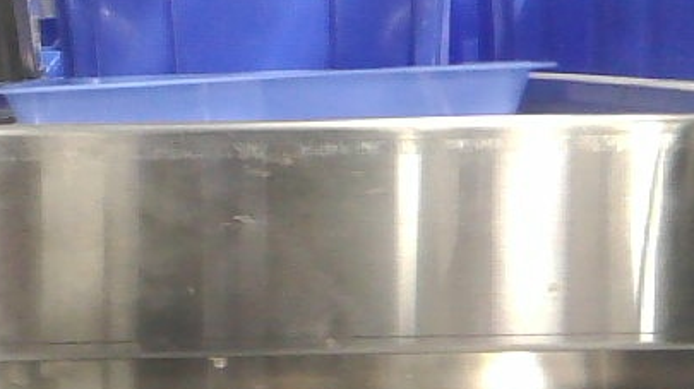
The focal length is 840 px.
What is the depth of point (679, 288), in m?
0.248
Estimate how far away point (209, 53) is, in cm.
72.1
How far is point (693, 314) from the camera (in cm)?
25.1
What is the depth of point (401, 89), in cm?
47.3
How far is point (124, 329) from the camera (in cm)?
25.0
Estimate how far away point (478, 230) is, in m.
0.241
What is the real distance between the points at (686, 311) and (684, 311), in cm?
0.1
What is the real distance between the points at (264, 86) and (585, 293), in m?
0.270
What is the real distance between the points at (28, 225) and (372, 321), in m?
0.103
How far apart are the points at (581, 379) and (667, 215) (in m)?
0.069
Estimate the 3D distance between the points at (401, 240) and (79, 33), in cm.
55.7
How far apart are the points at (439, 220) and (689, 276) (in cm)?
7.6
